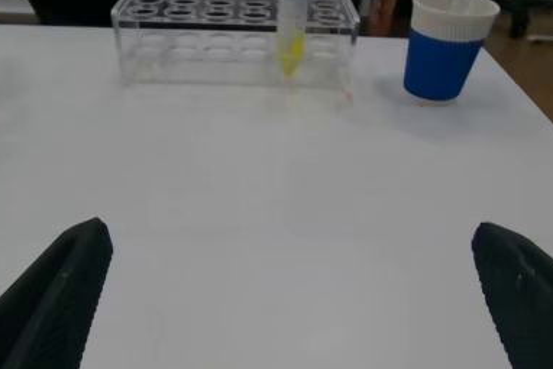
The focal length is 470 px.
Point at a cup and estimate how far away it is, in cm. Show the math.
Pixel: (452, 13)
Endpoints: (411, 44), (478, 51)
Size in the image = sqrt((478 - 411)^2 + (51 - 44)^2) = 67 px
True size: about 6.2 cm
Distance = focal length * true size / size in the image = 470 * 6.2 / 67 = 43.5 cm
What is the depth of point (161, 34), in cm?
57.3
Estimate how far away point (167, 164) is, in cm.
39.4
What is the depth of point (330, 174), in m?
0.390
